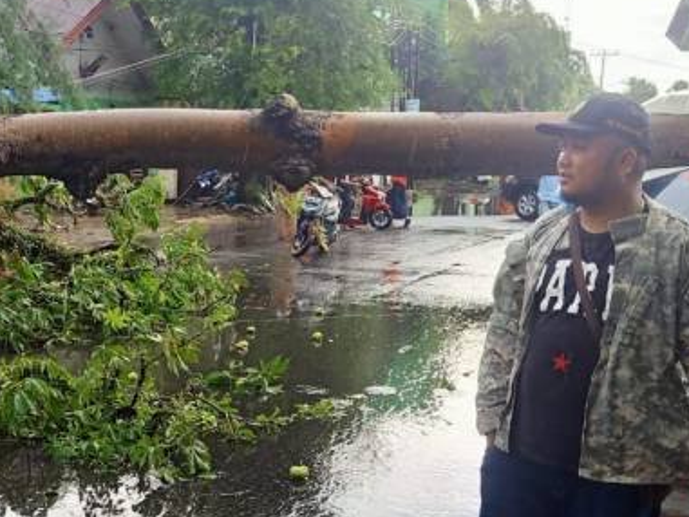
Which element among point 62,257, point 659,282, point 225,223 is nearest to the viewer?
point 659,282

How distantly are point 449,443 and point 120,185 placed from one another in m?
4.21

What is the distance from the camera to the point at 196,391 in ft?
22.0

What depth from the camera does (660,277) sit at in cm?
289

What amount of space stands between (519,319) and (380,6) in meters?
28.2

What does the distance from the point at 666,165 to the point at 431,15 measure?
4526 centimetres

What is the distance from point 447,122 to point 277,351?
3940 millimetres

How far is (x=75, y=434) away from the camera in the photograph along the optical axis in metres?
5.61

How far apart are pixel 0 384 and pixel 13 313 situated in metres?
1.92

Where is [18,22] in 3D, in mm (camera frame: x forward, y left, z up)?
(19871, 6581, 4779)

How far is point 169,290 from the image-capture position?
879 cm

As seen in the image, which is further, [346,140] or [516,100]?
[516,100]

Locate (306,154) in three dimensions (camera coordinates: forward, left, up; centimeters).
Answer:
(520, 20, 54)

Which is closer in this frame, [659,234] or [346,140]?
[659,234]

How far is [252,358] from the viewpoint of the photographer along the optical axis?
846cm

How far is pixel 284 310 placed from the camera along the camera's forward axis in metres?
11.2

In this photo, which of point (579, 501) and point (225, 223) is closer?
point (579, 501)

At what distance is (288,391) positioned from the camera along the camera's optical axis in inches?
291

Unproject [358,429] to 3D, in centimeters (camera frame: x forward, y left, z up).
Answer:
(644, -9, -110)

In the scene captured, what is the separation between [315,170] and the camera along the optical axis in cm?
526

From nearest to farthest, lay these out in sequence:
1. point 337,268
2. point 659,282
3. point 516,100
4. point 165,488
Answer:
point 659,282
point 165,488
point 337,268
point 516,100

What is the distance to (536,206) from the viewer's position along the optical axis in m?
29.5

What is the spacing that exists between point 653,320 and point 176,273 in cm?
638
